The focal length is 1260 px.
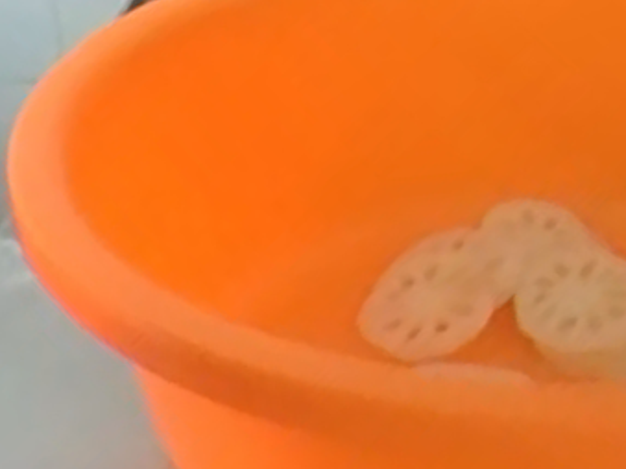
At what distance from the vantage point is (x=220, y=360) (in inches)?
14.89

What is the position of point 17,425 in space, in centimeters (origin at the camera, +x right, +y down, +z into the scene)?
(-26.8, 17.3, 115.1)

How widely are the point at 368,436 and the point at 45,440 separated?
837 millimetres

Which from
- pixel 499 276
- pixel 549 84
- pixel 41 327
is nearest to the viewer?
pixel 499 276

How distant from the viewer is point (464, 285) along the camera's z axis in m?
0.655

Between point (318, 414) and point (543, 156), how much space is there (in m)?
0.462

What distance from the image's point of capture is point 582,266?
0.650m

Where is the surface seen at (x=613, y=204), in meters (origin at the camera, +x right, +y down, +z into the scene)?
(0.190, -0.019, 0.794)

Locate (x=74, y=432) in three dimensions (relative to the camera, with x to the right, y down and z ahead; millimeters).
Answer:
(-213, 177, 1137)

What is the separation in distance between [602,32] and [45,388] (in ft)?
2.150

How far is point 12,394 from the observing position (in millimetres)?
1154

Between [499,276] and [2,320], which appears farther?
[2,320]

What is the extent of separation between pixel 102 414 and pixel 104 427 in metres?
0.012

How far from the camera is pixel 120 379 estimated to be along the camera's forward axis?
1.125 meters

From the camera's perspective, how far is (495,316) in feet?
2.082

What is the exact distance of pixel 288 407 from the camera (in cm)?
37.3

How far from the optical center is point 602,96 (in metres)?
0.741

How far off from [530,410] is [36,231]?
0.196 m

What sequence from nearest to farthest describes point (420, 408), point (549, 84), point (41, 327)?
point (420, 408) < point (549, 84) < point (41, 327)

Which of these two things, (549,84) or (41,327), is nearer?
(549,84)

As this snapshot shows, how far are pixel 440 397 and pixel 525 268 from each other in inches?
13.06

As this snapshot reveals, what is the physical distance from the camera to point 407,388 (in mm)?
355
